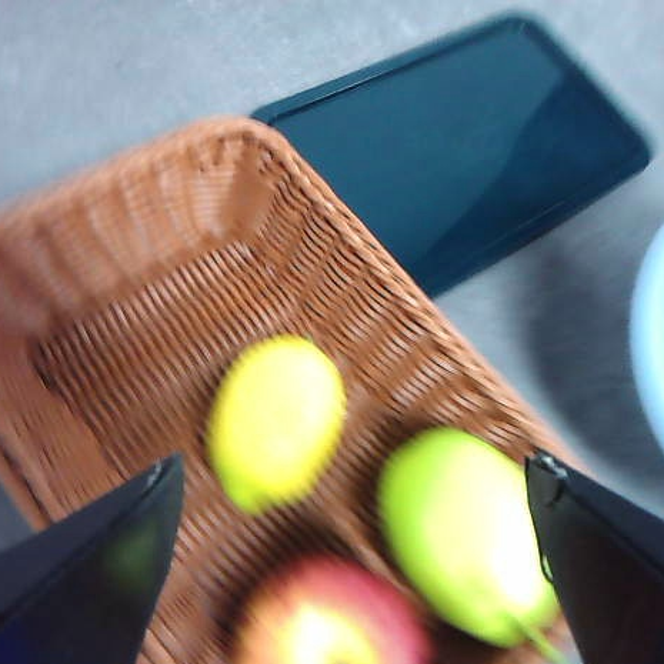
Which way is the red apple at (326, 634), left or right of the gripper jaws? left
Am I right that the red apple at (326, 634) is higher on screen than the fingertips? No.
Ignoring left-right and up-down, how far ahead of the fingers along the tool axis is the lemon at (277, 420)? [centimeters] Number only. 14.0
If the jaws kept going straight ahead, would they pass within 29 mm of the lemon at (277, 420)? No.
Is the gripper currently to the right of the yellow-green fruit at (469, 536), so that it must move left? No.
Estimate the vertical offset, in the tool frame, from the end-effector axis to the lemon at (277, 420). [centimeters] 6.0 down
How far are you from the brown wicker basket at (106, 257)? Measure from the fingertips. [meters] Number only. 0.254
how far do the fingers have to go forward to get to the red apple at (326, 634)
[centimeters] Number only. 7.3
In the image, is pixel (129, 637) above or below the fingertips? Below.
